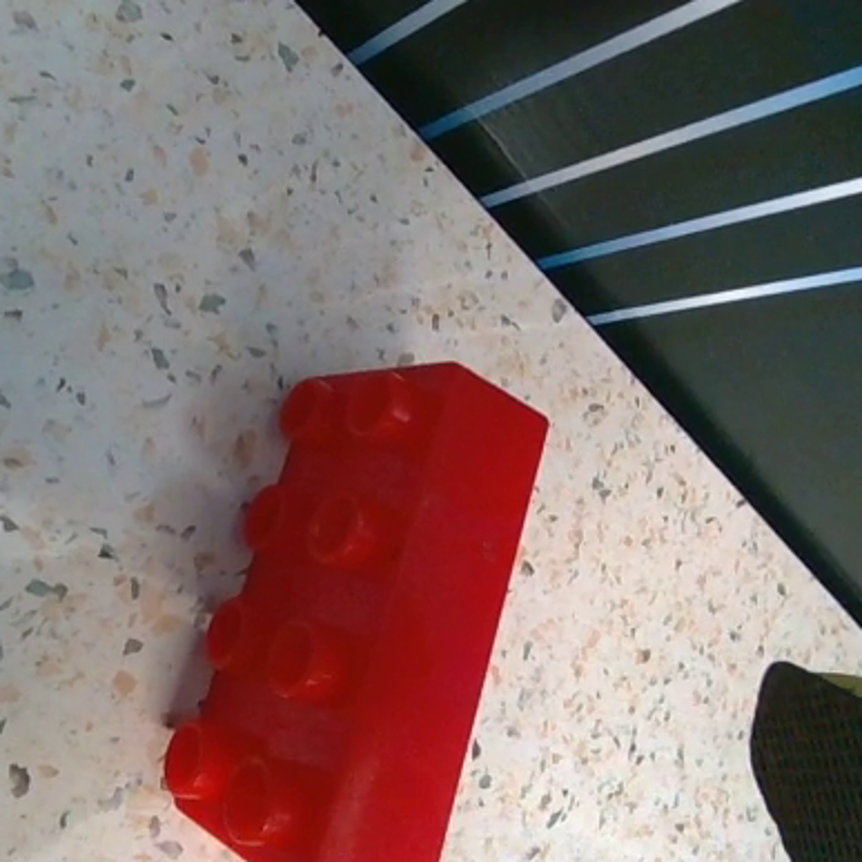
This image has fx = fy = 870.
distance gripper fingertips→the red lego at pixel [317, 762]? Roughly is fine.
1 cm
